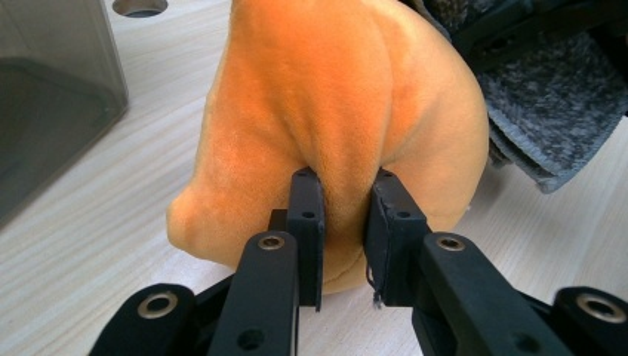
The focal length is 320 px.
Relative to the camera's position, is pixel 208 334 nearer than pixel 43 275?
Yes

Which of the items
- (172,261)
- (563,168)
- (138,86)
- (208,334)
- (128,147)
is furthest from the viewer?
(138,86)

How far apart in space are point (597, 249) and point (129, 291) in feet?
0.900

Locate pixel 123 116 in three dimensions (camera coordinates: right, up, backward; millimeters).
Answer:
(-133, 43, -224)

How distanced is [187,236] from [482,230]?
0.576 ft

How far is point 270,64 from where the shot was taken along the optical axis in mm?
91

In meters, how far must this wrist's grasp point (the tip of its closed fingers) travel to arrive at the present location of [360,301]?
0.080

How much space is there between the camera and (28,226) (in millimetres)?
169

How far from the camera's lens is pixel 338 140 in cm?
8.9

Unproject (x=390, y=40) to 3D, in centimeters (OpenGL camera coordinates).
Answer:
(2.4, 4.3, -10.0)

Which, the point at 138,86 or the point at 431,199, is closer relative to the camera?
the point at 431,199

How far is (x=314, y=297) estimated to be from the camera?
0.081 metres

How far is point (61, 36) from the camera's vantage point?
0.159 meters

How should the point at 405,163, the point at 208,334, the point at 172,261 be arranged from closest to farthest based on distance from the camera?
1. the point at 208,334
2. the point at 405,163
3. the point at 172,261

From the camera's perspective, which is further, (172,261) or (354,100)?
(172,261)

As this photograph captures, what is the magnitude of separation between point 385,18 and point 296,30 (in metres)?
0.028

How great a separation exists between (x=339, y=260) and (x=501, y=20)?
0.121 meters

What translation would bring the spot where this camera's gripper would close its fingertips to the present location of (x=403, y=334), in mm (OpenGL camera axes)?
(34, -71, -46)

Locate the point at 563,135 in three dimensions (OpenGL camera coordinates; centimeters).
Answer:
(11.3, 1.9, -14.3)

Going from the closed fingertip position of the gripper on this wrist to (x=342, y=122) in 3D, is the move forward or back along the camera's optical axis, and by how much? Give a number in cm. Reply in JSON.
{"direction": "back", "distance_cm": 2.5}

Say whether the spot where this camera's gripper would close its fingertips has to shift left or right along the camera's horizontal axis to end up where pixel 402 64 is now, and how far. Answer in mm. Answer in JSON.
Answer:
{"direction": "right", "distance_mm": 20}

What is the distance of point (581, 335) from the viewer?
0.052 metres

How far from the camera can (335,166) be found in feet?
0.297

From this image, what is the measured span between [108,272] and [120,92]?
0.396 feet

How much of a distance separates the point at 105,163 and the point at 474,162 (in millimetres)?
205

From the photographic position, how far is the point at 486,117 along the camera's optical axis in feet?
0.383

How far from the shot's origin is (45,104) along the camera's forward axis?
168 mm
